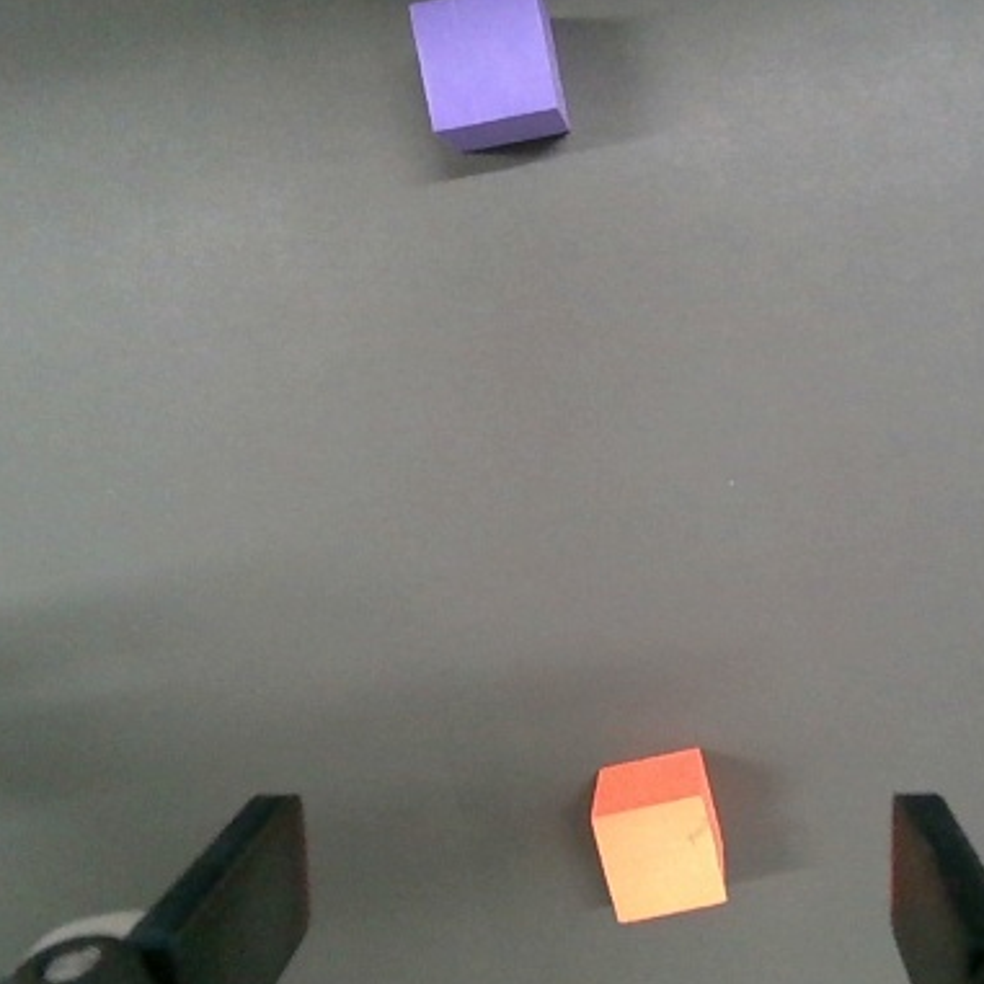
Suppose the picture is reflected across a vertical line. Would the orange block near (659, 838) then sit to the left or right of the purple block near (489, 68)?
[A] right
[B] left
[B] left
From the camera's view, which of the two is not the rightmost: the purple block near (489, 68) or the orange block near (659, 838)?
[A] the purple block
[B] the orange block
[A] the purple block
